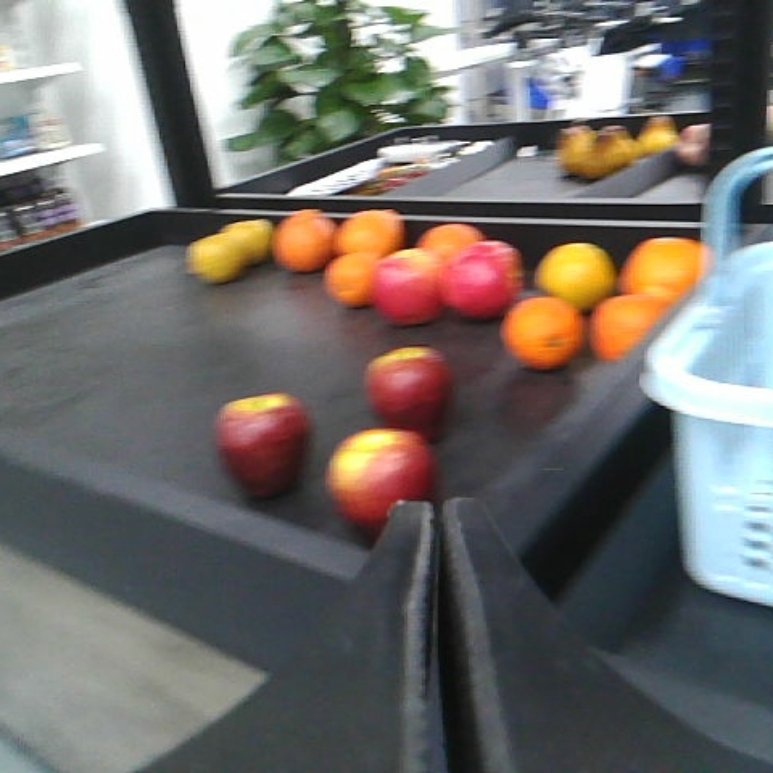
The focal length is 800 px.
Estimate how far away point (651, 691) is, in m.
0.427
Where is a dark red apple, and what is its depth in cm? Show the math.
Location: (264, 430)
Opposite edges: (263, 395), (263, 496)
Size in the image = 496 - 395 = 101 px
Real size: about 8.1 cm
Depth = focal length * real size / size in the image = 800 * 8.1 / 101 = 64.2 cm
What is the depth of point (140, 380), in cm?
93.4
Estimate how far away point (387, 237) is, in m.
1.188
